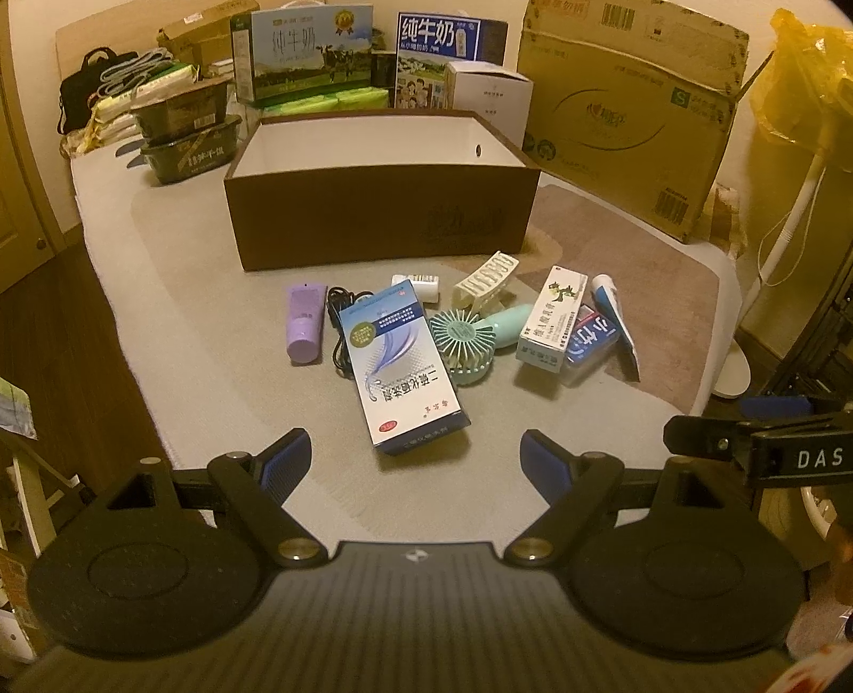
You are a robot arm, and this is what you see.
Is the white-and-blue squeeze tube at <608, 294> the wrong answer to 'which is more to the left in this image, the white-and-blue squeeze tube at <608, 294> or the mint-green handheld fan?' Answer: yes
Which would a vertical shutter slit moving right-to-left across the frame expose first, the lilac plastic tube at <305, 331> or the mint-green handheld fan? Answer: the mint-green handheld fan
If the robot shifts sideways to the camera's left, does it go toward or away from the long white ointment carton at <555, 320>? Answer: away from
Rotating the image by a full turn, which half holds the white-and-blue squeeze tube at <608, 294>, left or right? Answer: right
